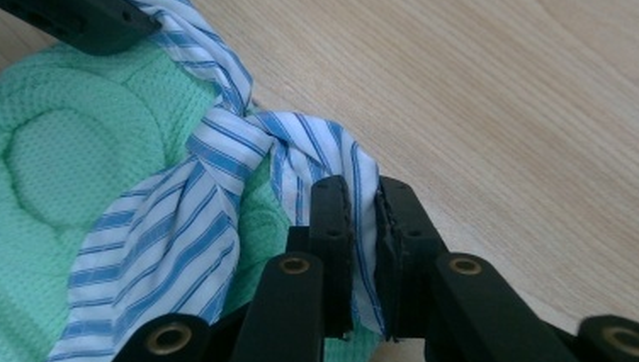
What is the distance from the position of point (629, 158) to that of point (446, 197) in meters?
0.064

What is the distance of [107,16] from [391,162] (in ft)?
0.316

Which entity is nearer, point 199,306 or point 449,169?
point 199,306

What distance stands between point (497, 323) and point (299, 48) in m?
0.118

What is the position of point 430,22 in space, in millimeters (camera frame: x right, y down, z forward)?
(43, -60, 140)

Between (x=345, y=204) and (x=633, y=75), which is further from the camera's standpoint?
(x=633, y=75)

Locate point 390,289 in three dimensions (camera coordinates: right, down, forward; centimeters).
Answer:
(1.5, 2.3, 7.7)

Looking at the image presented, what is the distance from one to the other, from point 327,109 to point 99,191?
7.6 cm

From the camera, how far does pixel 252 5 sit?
0.481 ft

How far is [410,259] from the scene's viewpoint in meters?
0.072

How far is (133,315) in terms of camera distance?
0.279 feet

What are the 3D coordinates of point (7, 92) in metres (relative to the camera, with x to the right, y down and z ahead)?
(-0.091, -0.026, 0.109)

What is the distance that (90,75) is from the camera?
11.0 centimetres

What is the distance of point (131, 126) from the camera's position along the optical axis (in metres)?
0.105

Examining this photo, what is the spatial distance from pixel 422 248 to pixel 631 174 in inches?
3.93

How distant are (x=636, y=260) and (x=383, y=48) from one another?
111 mm

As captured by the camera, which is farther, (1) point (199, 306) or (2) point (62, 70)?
(2) point (62, 70)

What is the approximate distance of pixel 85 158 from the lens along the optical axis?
4.14 inches

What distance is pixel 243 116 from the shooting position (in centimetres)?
9.9

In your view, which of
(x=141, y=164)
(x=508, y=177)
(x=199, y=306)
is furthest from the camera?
(x=508, y=177)

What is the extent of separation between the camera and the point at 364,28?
0.463ft

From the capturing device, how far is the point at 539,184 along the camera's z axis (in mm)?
123

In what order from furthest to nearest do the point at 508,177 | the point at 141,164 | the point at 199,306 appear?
the point at 508,177, the point at 141,164, the point at 199,306
